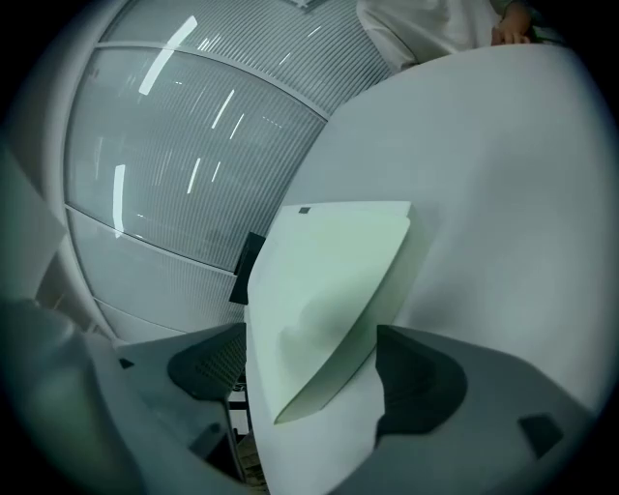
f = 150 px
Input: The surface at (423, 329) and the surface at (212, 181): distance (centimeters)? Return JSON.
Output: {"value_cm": 80.3}
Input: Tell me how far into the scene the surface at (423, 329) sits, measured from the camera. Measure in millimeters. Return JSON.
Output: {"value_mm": 84}
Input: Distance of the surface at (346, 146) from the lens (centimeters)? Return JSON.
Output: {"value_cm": 29.0}
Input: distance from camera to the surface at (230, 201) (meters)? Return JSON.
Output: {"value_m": 0.634}
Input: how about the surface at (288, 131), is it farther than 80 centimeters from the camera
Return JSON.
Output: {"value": false}
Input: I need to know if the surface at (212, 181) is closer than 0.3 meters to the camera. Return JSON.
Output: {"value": false}
